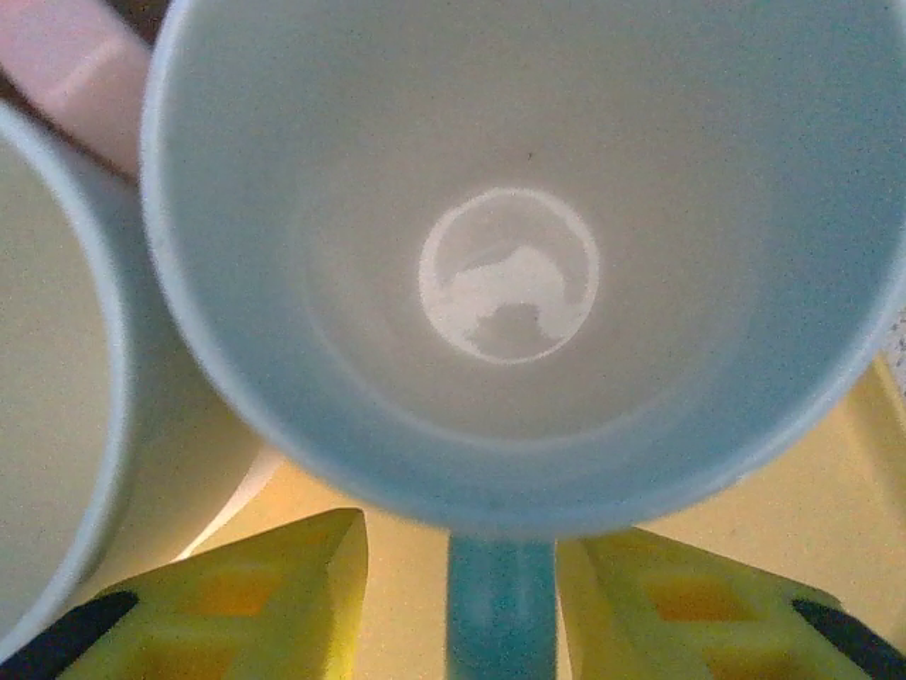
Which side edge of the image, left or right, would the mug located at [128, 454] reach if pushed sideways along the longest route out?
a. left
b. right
b
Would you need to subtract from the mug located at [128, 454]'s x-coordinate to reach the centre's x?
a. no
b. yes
a
